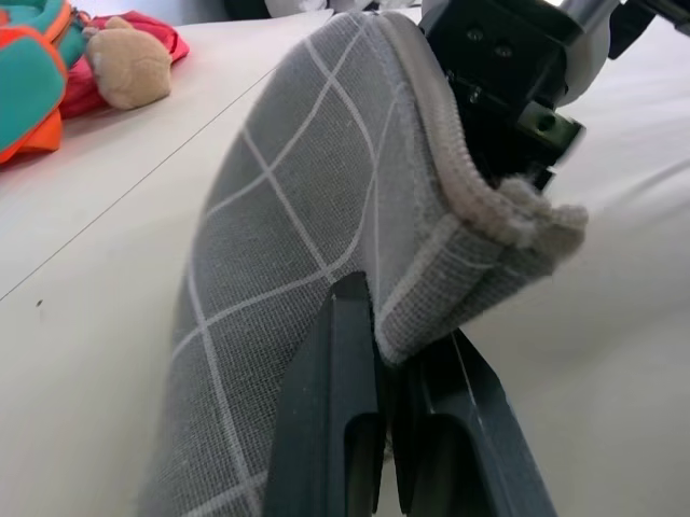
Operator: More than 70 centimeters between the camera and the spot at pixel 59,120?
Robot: No
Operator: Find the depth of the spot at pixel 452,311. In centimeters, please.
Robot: 6.2 centimeters or so.
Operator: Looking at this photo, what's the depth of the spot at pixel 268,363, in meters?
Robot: The spot at pixel 268,363 sits about 0.091 meters away.
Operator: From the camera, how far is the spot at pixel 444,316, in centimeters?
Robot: The camera is 6.2 centimeters from the spot at pixel 444,316.
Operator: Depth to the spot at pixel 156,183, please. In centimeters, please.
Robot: Its depth is about 31.5 centimeters.
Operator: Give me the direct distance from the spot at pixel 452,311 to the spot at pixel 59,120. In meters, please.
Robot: Just about 0.419 meters.
